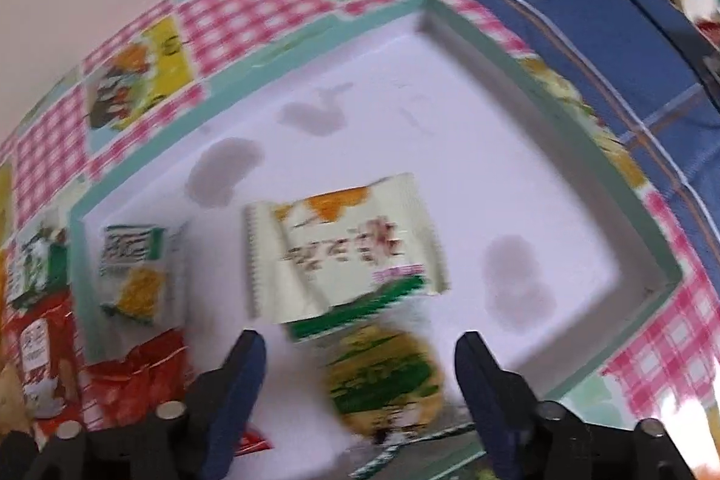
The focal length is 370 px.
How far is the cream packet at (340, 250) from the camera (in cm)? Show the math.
Actual size ≈ 5.2 cm
Opposite edges: (328, 192), (352, 303)
Apparent size = √((352 − 328)² + (303 − 192)²) = 114 px
Distance from the camera = focal length × actual size ÷ apparent size = 370 × 5.2 ÷ 114 = 16.9 cm
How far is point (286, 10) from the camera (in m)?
0.26
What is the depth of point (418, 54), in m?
0.22
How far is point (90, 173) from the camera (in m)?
0.25
